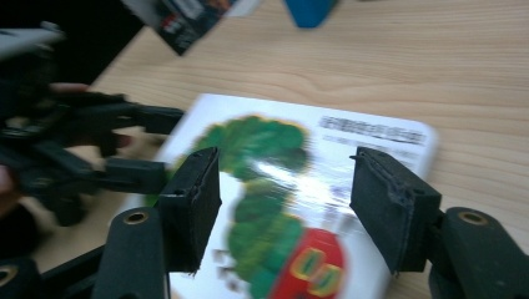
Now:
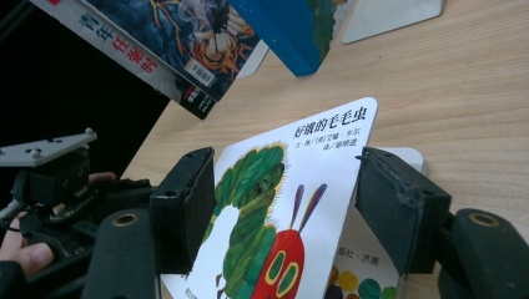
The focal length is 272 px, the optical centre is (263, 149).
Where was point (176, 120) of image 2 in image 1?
[150, 52]
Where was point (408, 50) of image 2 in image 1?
[431, 21]
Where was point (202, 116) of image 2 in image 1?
[180, 52]
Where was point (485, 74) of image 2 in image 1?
[515, 63]
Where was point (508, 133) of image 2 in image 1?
[527, 132]
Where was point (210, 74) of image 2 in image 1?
[196, 4]
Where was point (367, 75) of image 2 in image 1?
[379, 40]
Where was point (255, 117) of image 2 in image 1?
[242, 65]
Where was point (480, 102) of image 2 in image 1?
[503, 94]
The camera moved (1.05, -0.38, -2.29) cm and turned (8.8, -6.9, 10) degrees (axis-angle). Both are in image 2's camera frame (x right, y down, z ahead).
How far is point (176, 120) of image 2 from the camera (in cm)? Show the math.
Same point in image 1: (150, 52)
Lens distortion: small
With the camera's turn undone = (150, 52) rotated by (-8.8, 6.9, -10) degrees = (180, 116)
Parallax in x = 180 - 176 = 4 px, too small to triangulate
Depth by eye ≈ 48.0 cm
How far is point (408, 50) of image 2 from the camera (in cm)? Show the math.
Same point in image 1: (431, 21)
Lens distortion: small
With the camera's turn undone = (431, 21) rotated by (-8.8, 6.9, -10) degrees = (444, 31)
Parallax in x = 444 - 408 = 36 px
Pixels from centre = 444 - 263 = 181 px
Depth = (focal length × move right - pixels from centre × move ahead) / parallax = (272 × 1.05 - 181 × (-2.29)) / 36 = (285.6 - (-414.49)) / 36 = 700.09 / 36 = 19.4 cm
